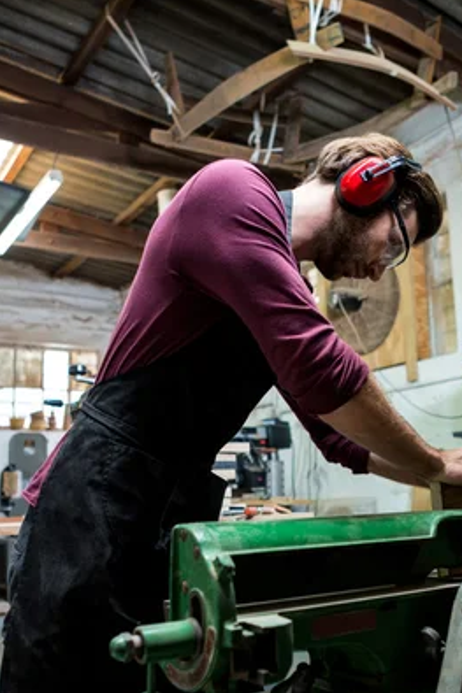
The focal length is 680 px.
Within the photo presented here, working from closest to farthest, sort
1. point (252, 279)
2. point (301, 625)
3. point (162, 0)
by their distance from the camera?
point (301, 625) → point (252, 279) → point (162, 0)

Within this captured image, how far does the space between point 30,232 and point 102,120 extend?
1.93 meters

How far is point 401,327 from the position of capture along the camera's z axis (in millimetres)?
4554

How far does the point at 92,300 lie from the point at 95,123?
3.64 m

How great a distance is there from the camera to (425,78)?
374 centimetres

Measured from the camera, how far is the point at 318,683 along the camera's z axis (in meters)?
0.86

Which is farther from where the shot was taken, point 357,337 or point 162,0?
point 357,337

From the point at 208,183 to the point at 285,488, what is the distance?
4628 millimetres

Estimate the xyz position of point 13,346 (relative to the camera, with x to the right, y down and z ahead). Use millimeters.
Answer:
(-2335, 13, 7560)

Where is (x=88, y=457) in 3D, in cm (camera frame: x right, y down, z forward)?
(-21, 16, 101)

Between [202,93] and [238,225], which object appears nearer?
[238,225]

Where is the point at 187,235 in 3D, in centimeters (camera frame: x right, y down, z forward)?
(-6, -16, 99)

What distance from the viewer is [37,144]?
4324 millimetres

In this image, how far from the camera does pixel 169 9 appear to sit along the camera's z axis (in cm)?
377

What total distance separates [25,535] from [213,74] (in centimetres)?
377

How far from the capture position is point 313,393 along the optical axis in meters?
0.91

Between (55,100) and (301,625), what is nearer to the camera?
(301,625)

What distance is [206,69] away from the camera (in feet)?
13.8

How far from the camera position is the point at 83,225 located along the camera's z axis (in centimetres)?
658

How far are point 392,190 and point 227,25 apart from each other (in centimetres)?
303

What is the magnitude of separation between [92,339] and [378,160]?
709cm

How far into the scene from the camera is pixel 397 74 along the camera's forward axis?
3.29 metres

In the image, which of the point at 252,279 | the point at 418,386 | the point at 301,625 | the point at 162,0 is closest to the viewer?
the point at 301,625
